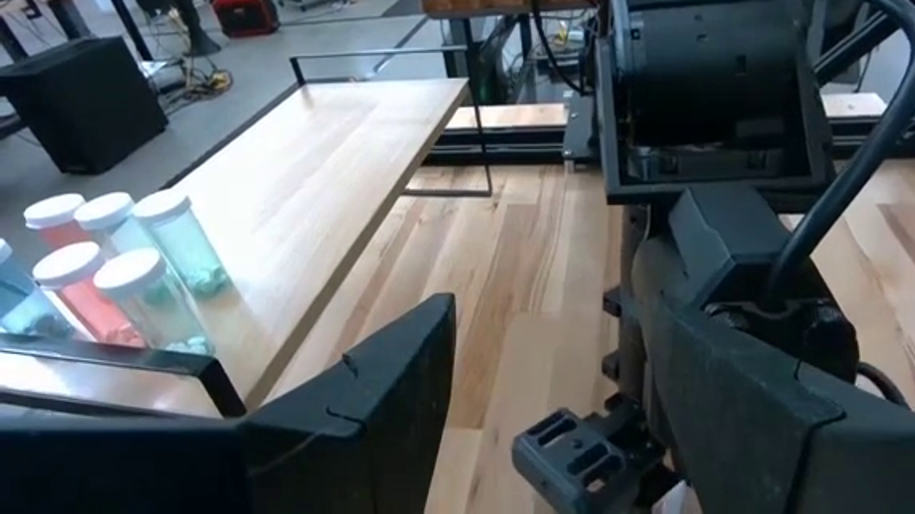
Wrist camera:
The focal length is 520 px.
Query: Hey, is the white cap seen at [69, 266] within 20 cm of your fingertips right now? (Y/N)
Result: N
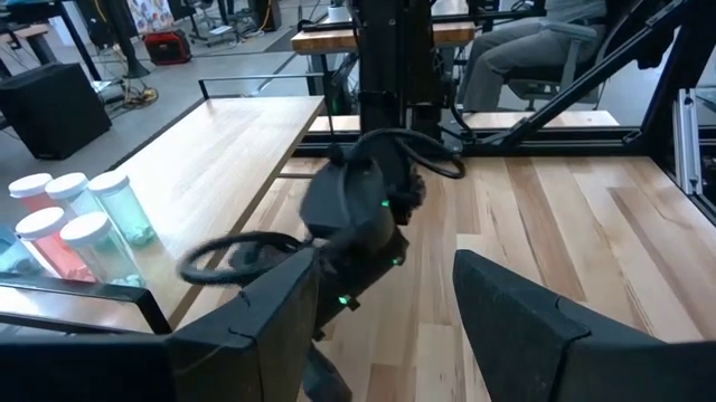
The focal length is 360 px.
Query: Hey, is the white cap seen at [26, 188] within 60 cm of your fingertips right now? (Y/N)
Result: Y
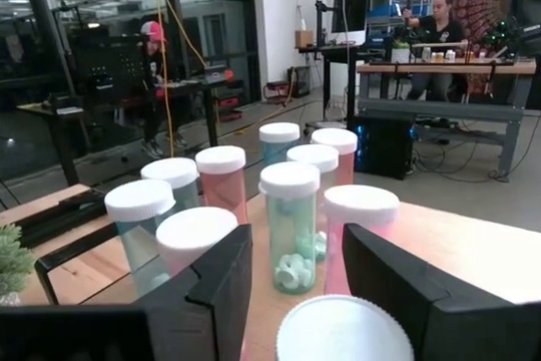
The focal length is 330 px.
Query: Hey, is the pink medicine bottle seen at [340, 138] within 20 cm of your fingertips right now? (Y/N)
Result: Y
